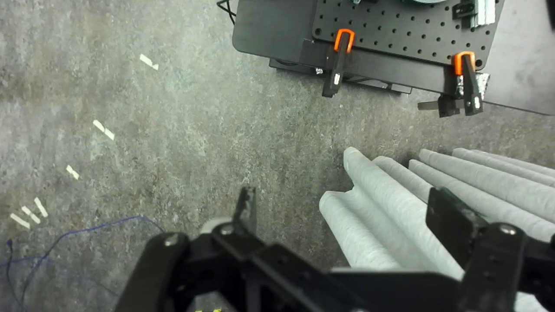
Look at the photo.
[request] Give the depth of pixel (370, 284) relative to the camera. Report lengths in cm. No need to be exact.
[reply] Roughly 9 cm.
[request] Give the depth of the dark grey floor at (173, 112) relative to the camera. Report lengths in cm. No need to be exact.
[reply] Roughly 150 cm.
[request] Give the depth of pixel (454, 218) relative to the camera. Report lengths in cm. No need to be exact.
[reply] Roughly 13 cm.
[request] Give the depth of the black desk at (277, 30) relative to the camera. Report lengths in cm. No need to be exact.
[reply] Roughly 57 cm.
[request] Give the depth of pixel (255, 121) relative to the camera. Report lengths in cm. No need to be exact.
[reply] Roughly 148 cm.
[request] Give the depth of pixel (501, 131) relative to the camera. Report lengths in cm. No need to be exact.
[reply] Roughly 143 cm.
[request] Depth of pixel (425, 148) from the viewer? Report lengths in cm. No need to be exact.
[reply] Roughly 145 cm.
